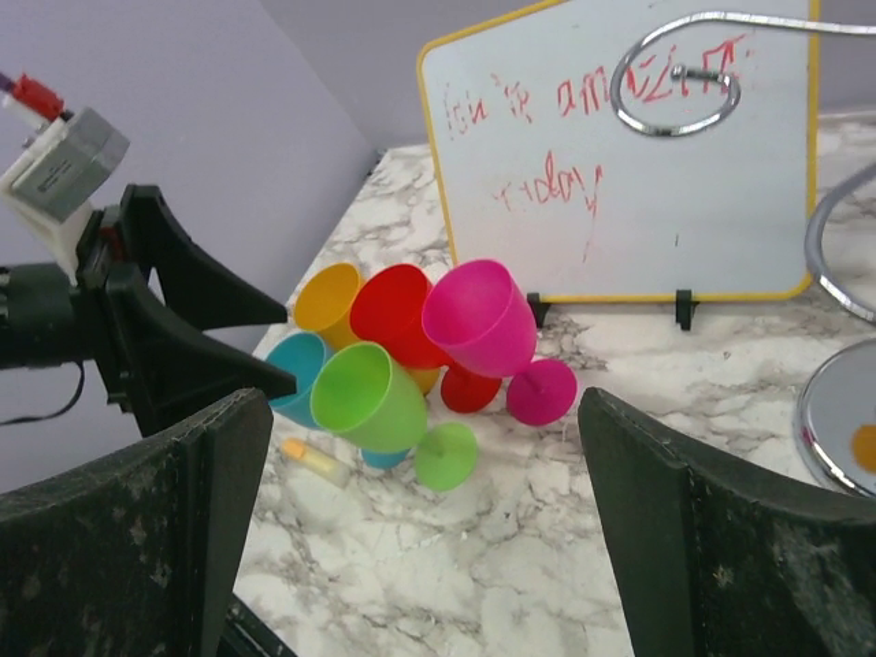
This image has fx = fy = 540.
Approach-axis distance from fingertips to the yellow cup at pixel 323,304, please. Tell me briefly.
About 31.1 cm.

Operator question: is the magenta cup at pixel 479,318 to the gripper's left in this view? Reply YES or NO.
NO

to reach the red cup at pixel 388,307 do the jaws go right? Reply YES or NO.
NO

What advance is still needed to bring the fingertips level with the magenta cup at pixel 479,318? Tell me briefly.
About 24.5 cm.

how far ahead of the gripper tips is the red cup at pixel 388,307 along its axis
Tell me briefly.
Something like 27.8 cm.

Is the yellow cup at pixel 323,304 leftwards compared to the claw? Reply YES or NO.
YES

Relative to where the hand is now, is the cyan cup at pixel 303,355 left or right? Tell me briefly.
Pretty sure it's left.

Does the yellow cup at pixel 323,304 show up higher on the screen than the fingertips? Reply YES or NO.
YES.

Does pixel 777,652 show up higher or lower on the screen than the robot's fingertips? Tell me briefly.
Pixel 777,652 is lower in the camera image.

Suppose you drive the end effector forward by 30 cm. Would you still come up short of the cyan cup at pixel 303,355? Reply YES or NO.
NO

